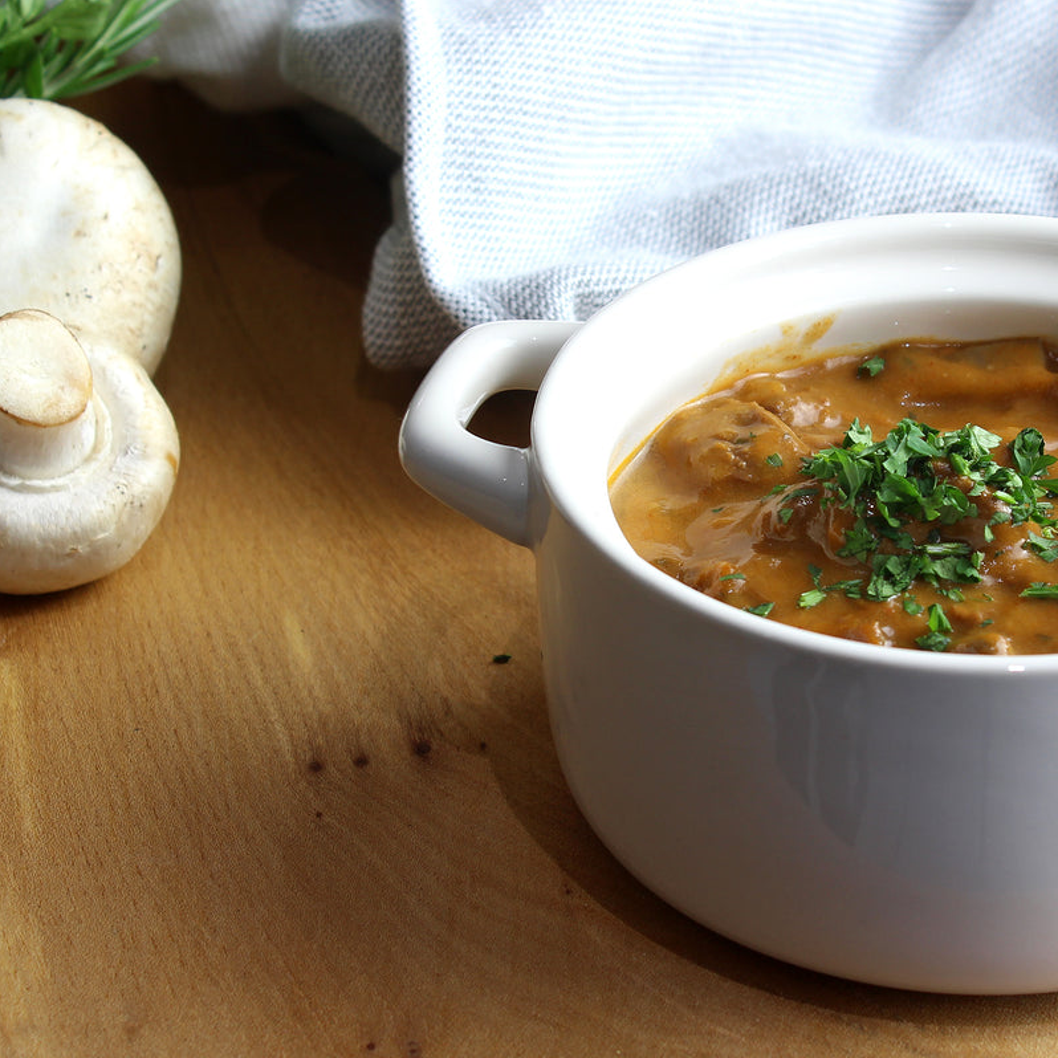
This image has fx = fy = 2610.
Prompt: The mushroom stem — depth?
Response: 0.408m

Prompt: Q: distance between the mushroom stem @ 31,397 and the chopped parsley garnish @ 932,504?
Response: 0.146m

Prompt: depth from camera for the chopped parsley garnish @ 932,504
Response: 0.353m

